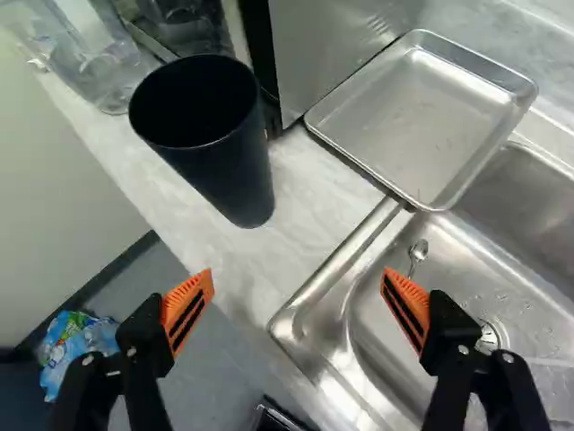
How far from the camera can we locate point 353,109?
0.35 metres

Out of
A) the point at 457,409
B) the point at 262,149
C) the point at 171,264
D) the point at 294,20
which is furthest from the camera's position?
the point at 171,264

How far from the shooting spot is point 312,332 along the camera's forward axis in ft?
0.79

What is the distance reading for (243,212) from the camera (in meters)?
0.23

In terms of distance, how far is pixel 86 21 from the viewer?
208 mm

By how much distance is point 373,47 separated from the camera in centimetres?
33.4

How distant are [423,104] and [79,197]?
1118 millimetres

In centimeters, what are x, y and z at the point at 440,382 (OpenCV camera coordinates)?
(6.3, 6.7, 9.0)

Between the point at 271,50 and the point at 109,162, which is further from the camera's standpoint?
the point at 109,162

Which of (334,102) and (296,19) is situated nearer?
(296,19)

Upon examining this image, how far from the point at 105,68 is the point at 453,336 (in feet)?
1.65

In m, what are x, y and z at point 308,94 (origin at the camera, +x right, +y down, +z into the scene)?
(0.018, -0.179, 0.294)

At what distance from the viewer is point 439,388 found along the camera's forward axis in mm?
88

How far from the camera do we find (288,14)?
0.629 feet

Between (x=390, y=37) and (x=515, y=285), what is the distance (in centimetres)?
53.3

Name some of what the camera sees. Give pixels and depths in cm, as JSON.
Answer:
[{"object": "sink", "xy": [334, 263], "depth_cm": 26.7}, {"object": "cup", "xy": [235, 175], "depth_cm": 16.8}, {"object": "shallow metal tray", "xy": [417, 112], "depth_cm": 34.6}]

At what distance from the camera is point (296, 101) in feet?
0.94

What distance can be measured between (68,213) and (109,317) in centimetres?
58.8
